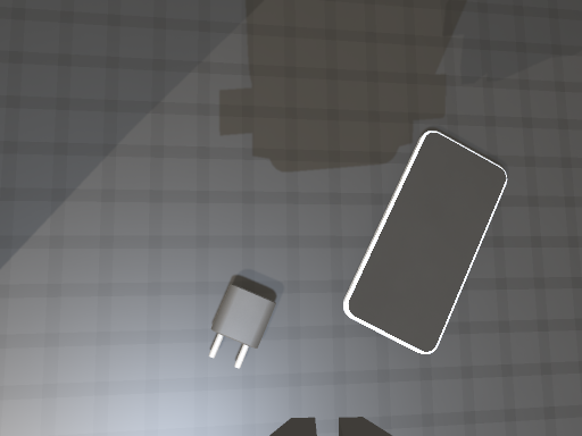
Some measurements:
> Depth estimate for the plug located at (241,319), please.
13.7 inches.
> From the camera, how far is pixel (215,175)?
14.7 inches.
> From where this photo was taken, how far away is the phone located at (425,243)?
15.1 inches.
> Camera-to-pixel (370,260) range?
14.8 inches.
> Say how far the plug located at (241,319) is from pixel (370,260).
4.1 inches.
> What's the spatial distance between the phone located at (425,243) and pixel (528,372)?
5.1 inches.
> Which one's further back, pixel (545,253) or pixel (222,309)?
Pixel (545,253).
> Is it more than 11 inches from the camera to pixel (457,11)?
Yes.
